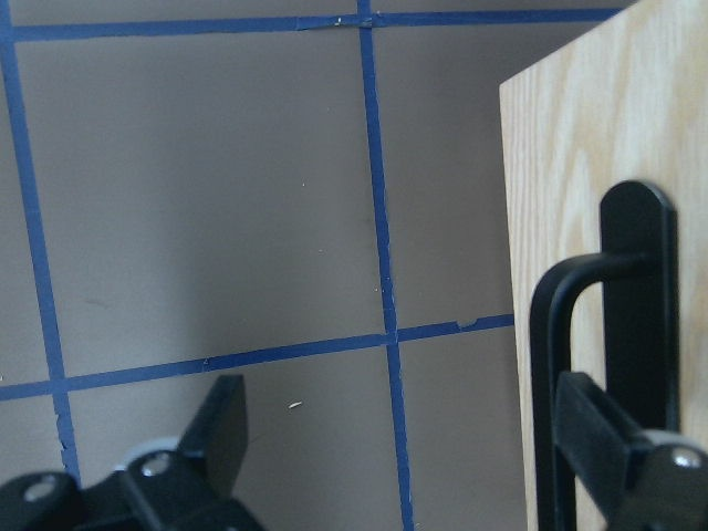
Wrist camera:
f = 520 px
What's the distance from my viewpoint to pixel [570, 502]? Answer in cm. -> 15.5 centimeters.
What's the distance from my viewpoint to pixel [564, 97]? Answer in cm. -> 24.4 centimeters.
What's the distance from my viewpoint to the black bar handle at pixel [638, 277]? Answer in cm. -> 19.3 centimeters.
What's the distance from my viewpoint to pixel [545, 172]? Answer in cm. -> 26.3 centimeters.
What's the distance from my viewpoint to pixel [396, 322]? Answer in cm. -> 40.5 centimeters.
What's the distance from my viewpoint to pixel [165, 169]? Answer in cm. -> 36.6 centimeters.
